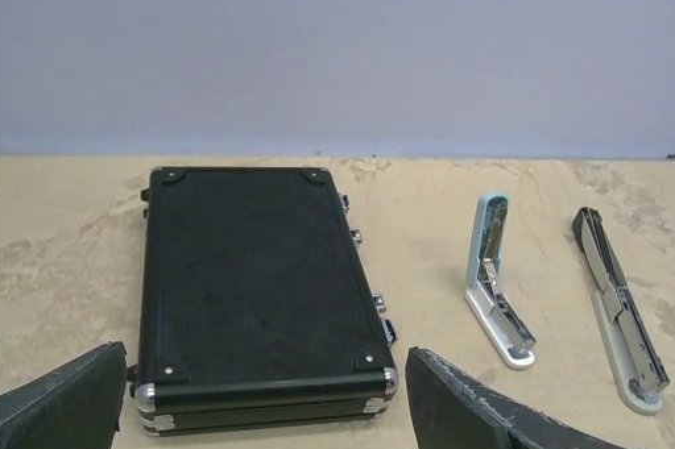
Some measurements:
Input: how far from the black case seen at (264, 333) are the gripper tips right now
Output: 10.8 inches
